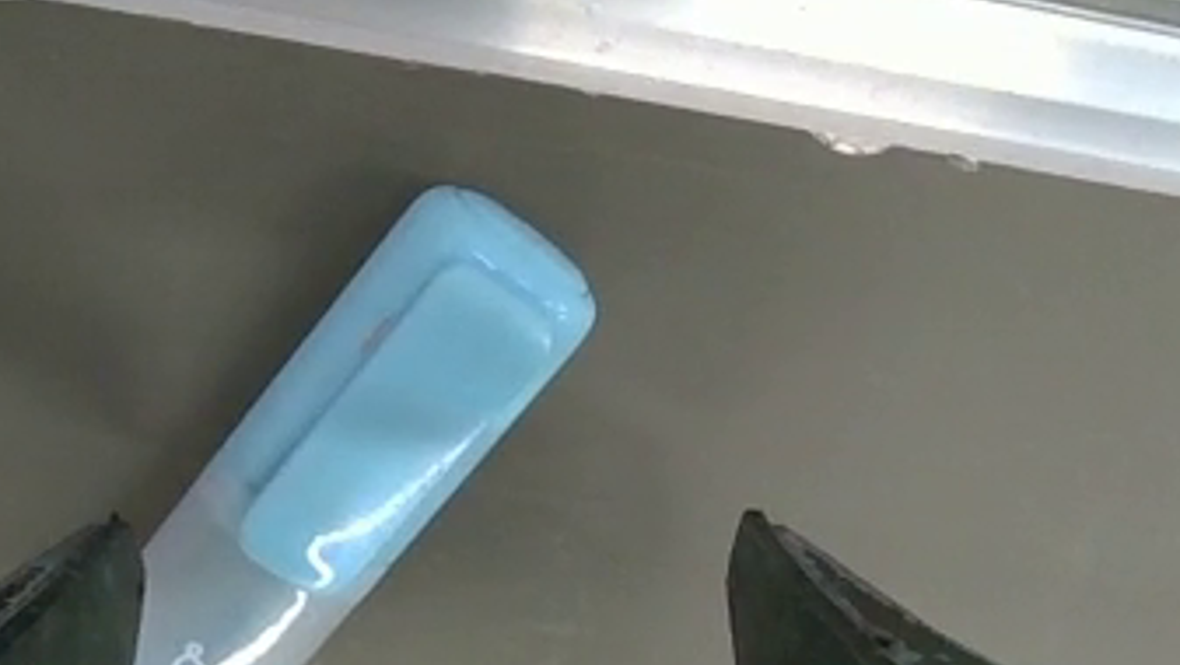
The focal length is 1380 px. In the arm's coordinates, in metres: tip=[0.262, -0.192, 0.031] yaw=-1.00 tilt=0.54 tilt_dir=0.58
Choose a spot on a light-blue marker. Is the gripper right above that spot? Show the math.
Light-blue marker: at (463, 309)
Spot straight below the gripper: (435, 532)
Gap right in the picture ≈ 0.003 m
Gap up in the picture ≈ 0.025 m
Picture right, in the arm's axes = (cos(yaw), sin(yaw)) = (cos(-1.00), sin(-1.00)) = (0.540, -0.841)
Picture up, in the arm's axes = (-sin(yaw), cos(yaw)) = (0.841, 0.540)
Move = gap right × picture right + gap up × picture up = 0.003 × (0.540, -0.841) + 0.025 × (0.841, 0.540) = (0.023, 0.011) m
Target = tip + move = (0.262, -0.192) + (0.023, 0.011) = (0.285, -0.181) m
Distance to move = √(0.023² + 0.011²) = 0.025 m
Lined up (within 0.02 m)? 0.025 ≥ 0.02, so no
